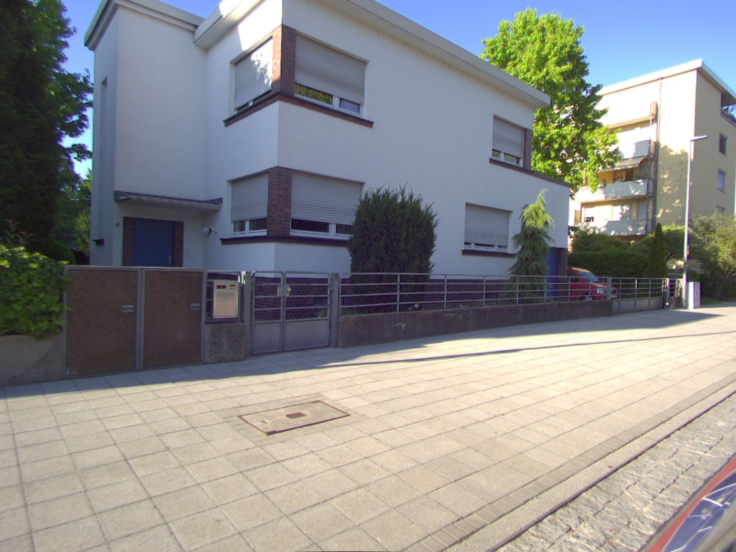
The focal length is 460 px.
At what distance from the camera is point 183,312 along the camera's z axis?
583cm

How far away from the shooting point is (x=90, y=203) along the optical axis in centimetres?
1381

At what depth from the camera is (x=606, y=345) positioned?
899 centimetres

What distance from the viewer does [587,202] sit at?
38.1 metres

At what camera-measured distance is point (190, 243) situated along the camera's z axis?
13.1m

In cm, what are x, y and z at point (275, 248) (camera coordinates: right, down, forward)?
(-210, -60, 1019)

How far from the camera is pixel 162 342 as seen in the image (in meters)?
5.66

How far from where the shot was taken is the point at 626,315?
14.5 m

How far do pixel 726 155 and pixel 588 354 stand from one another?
38.4 metres

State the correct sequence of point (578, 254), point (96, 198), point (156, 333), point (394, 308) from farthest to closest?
point (578, 254) > point (96, 198) > point (394, 308) > point (156, 333)

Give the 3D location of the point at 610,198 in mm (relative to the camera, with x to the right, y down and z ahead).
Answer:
(18986, -5841, 36601)

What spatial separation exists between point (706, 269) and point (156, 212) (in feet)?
115

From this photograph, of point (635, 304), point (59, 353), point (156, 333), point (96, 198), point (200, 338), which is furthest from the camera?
point (635, 304)

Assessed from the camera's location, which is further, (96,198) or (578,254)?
(578,254)

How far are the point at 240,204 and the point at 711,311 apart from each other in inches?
686

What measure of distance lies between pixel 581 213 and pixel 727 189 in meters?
10.9

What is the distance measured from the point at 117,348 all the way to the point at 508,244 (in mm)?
14167

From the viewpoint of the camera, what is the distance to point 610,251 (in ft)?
73.2

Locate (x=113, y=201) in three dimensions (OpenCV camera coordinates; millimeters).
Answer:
(-6677, -1887, 11675)

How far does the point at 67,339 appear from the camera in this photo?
497 cm

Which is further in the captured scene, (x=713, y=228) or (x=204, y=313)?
(x=713, y=228)

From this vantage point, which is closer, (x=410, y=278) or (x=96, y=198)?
(x=410, y=278)

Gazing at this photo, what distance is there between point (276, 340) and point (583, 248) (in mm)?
25512
